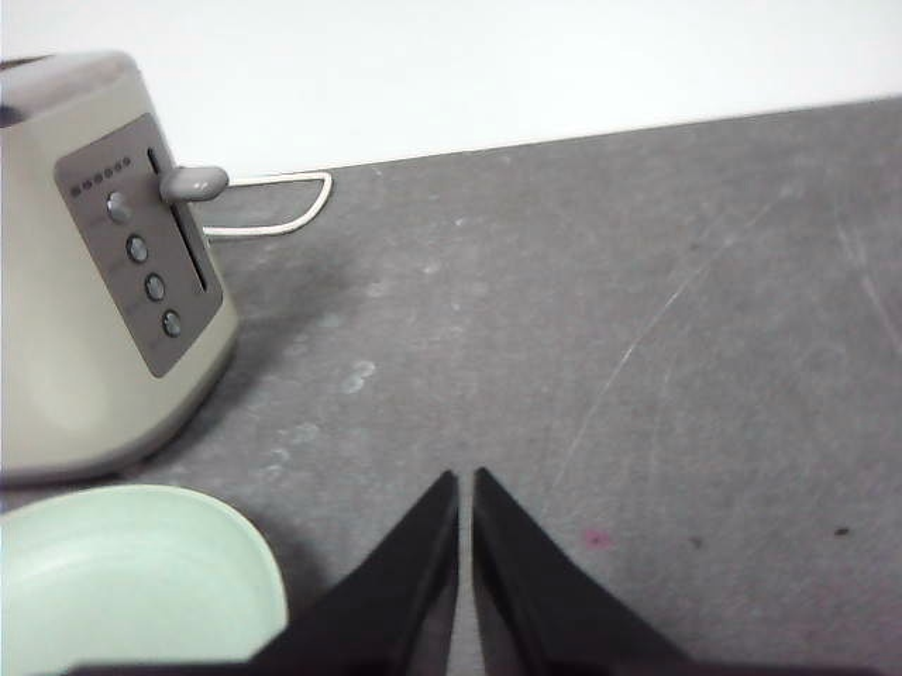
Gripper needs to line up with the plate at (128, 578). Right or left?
left
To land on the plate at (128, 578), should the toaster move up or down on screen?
down
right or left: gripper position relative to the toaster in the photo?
right
